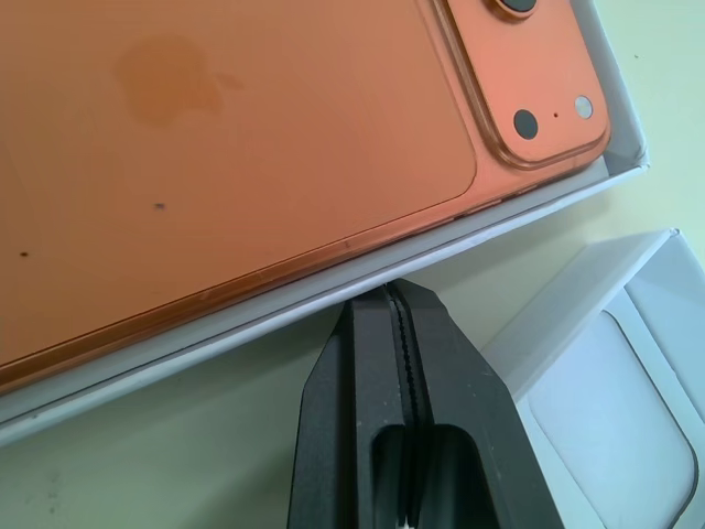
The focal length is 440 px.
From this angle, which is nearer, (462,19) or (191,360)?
(191,360)

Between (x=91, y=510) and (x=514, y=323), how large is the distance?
102 mm

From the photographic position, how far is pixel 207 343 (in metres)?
0.072

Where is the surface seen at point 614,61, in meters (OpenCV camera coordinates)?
(0.066, -0.050, 0.107)

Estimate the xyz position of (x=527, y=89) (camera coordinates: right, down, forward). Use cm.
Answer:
(4.0, -3.9, 9.7)

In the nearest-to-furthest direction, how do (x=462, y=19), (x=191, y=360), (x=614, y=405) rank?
(x=191, y=360), (x=462, y=19), (x=614, y=405)

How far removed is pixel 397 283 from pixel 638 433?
8.6cm

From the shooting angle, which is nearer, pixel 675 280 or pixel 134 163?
pixel 134 163

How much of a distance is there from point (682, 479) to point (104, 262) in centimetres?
15.5

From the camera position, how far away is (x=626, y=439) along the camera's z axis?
0.116m

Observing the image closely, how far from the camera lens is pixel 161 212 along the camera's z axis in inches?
2.79

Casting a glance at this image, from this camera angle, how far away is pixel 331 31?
82mm

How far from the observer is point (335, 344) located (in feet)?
0.250

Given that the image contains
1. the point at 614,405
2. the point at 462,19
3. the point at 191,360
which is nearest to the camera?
the point at 191,360

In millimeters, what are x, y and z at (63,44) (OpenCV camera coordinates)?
(-44, -34, 67)

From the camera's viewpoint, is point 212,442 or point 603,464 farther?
point 603,464

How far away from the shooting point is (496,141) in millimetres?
94

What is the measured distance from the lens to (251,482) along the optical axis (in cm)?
8.8

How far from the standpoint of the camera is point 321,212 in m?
0.079

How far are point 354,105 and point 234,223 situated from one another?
3.2 cm

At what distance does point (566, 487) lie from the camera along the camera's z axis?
10.9 centimetres

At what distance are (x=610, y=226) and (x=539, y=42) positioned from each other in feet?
0.219

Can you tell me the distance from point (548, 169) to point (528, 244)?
0.095ft
